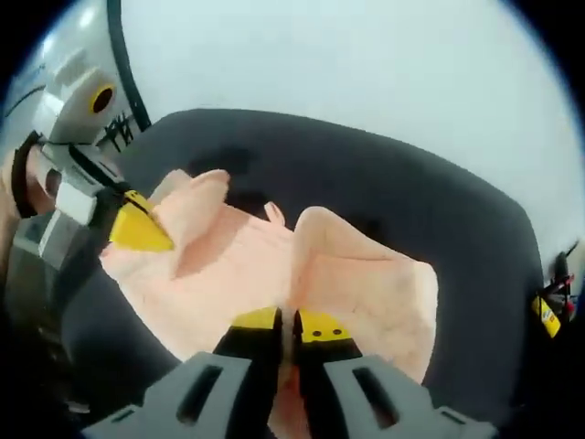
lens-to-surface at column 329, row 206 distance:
23.1 cm
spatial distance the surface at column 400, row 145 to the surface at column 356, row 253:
28.1 cm
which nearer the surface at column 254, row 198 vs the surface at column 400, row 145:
the surface at column 254, row 198
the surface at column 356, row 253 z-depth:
17.0 cm
